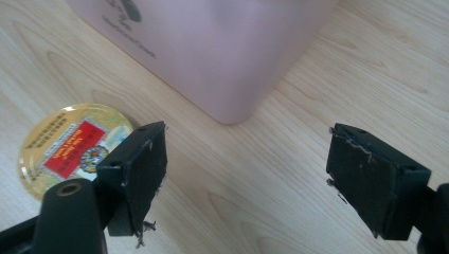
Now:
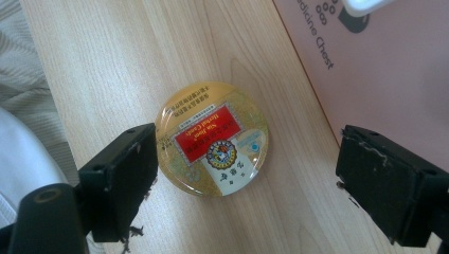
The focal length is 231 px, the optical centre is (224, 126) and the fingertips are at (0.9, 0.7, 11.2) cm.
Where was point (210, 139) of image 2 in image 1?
[79, 151]
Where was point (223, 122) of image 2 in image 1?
[88, 133]
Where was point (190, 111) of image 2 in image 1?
[52, 137]
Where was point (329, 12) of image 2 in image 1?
[125, 19]
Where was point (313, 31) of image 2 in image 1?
[131, 39]
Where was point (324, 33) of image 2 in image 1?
[135, 35]
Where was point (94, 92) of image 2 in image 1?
out of view
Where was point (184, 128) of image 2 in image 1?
[51, 153]
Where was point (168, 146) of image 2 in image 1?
[39, 175]
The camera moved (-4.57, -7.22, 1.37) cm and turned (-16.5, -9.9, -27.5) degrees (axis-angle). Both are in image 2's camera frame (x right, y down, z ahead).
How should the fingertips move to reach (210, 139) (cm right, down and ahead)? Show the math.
Same point in image 1: (79, 151)
Lens distortion: small
Without the rotation = (79, 151) rotated by (16.5, 9.9, 27.5) degrees = (143, 28)
Disparity in y = 28 - 139 = -111 px
Pixels from centre = 28 - 126 = -98 px
Depth = (focal length × move down - pixels from centre × move ahead) / disparity = (231 × (-7.22) - (-98) × 1.37) / (-111) = (-1667.82 - (-134.26)) / (-111) = -1533.56 / (-111) = 13.8 cm
Right of the camera = (x - centre x) × depth / focal length = (210 - 224) × 13.8 / 231 = -0.8 cm
Down from the camera = (y - centre y) × depth / focal length = (139 - 126) × 13.8 / 231 = 0.8 cm
Offset = (right, down, depth) - fingertips = (-0.8, 0.8, 13.8) - (0.9, 0.7, 11.2) = (-1.7, 0.1, 2.6) cm
Would closing now pinch that exact spot? no
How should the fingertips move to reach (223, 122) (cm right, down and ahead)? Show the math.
Same point in image 1: (88, 133)
Lens distortion: small
Without the rotation = (88, 133) rotated by (16.5, 9.9, 27.5) degrees = (156, 15)
Disparity in y = 15 - 122 = -107 px
Pixels from centre = 15 - 126 = -111 px
Depth = (focal length × move down - pixels from centre × move ahead) / disparity = (231 × (-7.22) - (-111) × 1.37) / (-107) = (-1667.82 - (-152.07)) / (-107) = -1515.75 / (-107) = 14.2 cm
Right of the camera = (x - centre x) × depth / focal length = (223 - 224) × 14.2 / 231 = -0.1 cm
Down from the camera = (y - centre y) × depth / focal length = (122 - 126) × 14.2 / 231 = -0.2 cm
Offset = (right, down, depth) - fingertips = (-0.1, -0.2, 14.2) - (0.9, 0.7, 11.2) = (-1.0, -0.9, 3.0) cm
Would closing now pinch that exact spot? no
